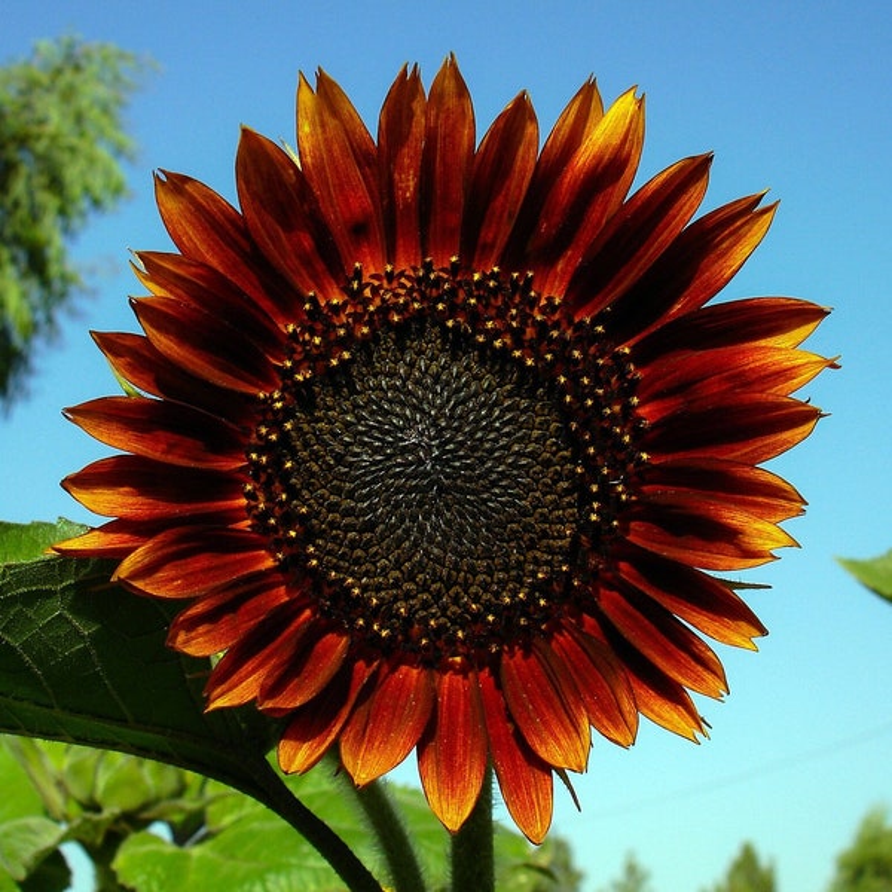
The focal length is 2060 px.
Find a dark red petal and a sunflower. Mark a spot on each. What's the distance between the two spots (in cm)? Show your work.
Dark red petal: at (446, 164), depth ≈ 37.8 cm
Sunflower: at (452, 439), depth ≈ 37.8 cm
Difference across the image ≈ 5.1 cm
Depth difference = 37.8 - 37.8 = 0.0 cm
Distance = √(difference across the image² + depth difference²) = √(5.1² + 0.0²) = 5.1 cm
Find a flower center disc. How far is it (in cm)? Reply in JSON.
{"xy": [442, 461], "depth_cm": 37.7}
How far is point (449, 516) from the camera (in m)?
0.375
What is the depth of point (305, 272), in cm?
38.7
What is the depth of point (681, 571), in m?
0.372
